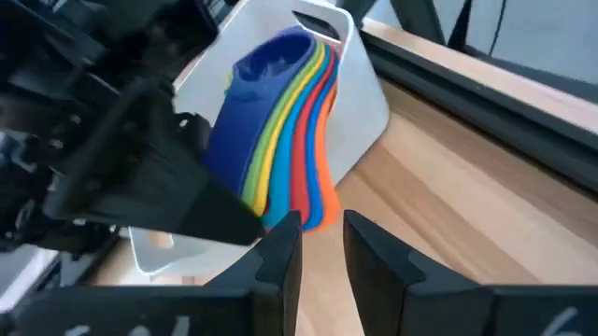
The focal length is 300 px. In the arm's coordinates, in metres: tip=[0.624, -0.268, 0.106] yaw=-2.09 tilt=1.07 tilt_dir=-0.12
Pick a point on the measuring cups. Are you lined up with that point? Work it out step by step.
Measuring cups: pixel (279, 140)
Where the gripper would land if lowered vertically: (409, 272)
Offset right in the picture ~ -0.024 m
Offset up in the picture ~ 0.050 m
Picture right, in the arm's axes = (cos(yaw), sin(yaw)) = (cos(-2.09), sin(-2.09)) = (-0.496, -0.868)
Picture up, in the arm's axes = (-sin(yaw), cos(yaw)) = (0.868, -0.496)
Move = offset right * picture right + offset up * picture up = -0.024 * (-0.496, -0.868) + 0.050 * (0.868, -0.496) = (0.055, -0.004) m
Goal = tip + move = (0.624, -0.268) + (0.055, -0.004) = (0.679, -0.272) m
Distance to move = sqrt(0.055**2 + (-0.004)**2) = 0.055 m
Lined up (within 0.02 m)? 0.055 >= 0.02, so no
